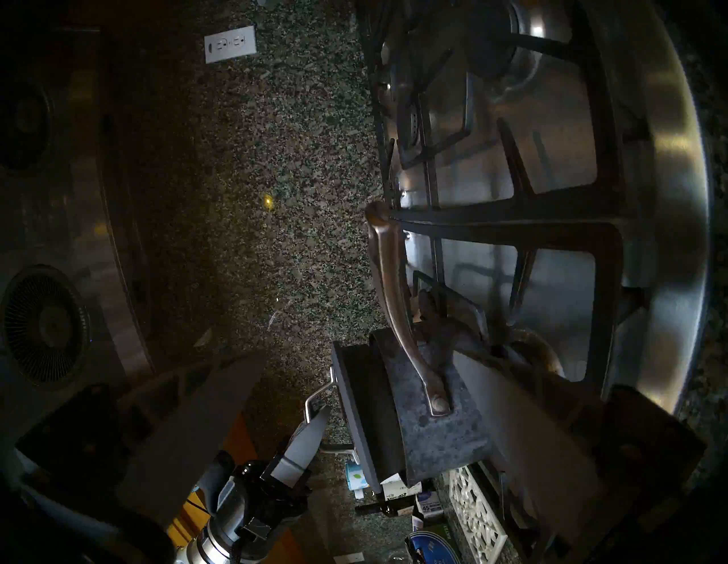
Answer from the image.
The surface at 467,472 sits 36 cm from the camera.
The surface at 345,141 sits 57 cm from the camera.
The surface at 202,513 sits 41 cm from the camera.
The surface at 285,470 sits 24 cm from the camera.
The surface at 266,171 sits 57 cm from the camera.
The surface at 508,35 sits 14 cm from the camera.
